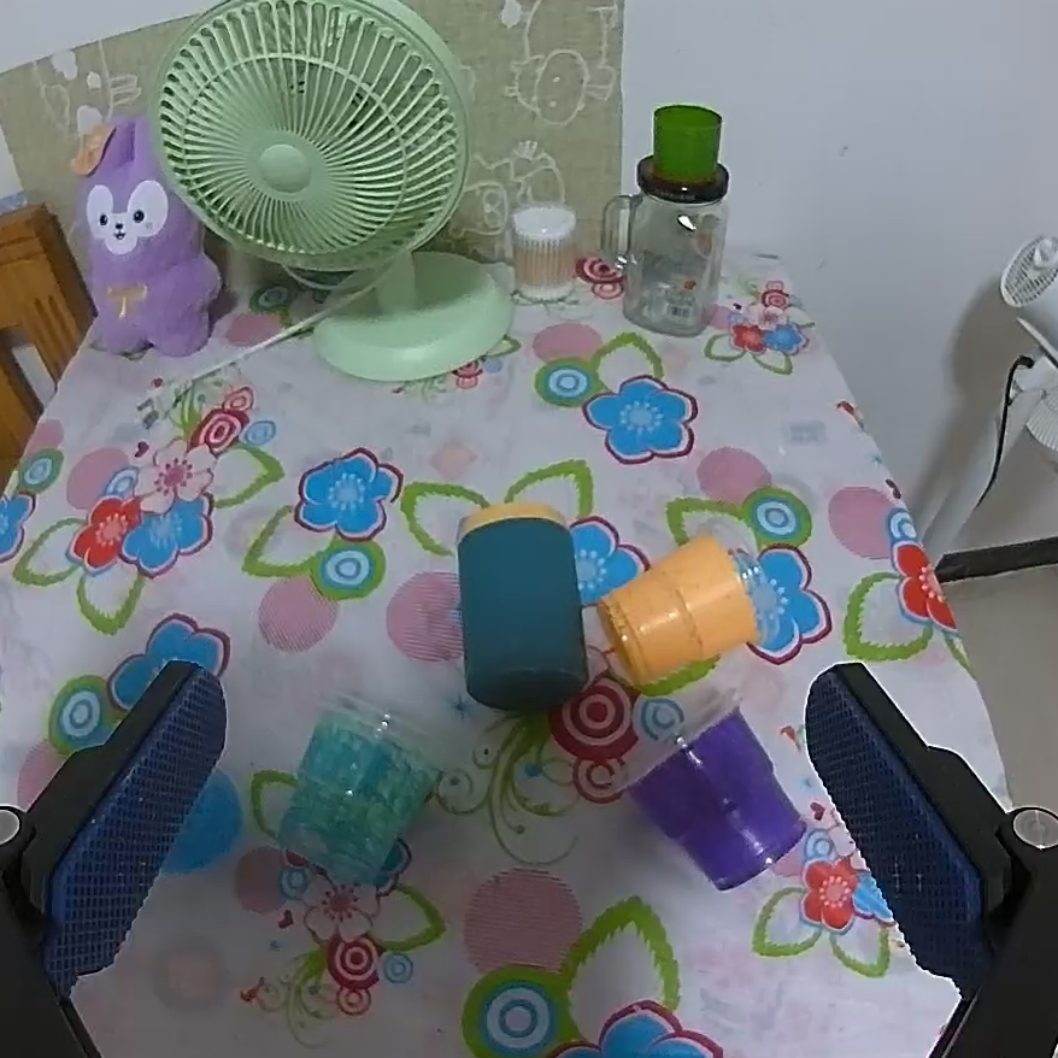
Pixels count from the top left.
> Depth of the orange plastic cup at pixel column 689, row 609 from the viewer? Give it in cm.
Approximately 36.9 cm.
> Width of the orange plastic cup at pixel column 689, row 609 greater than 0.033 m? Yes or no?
Yes.
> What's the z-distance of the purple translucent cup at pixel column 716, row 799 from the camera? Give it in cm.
Approximately 29.7 cm.
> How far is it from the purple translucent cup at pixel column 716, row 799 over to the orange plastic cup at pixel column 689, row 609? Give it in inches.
Approximately 4.1 in.
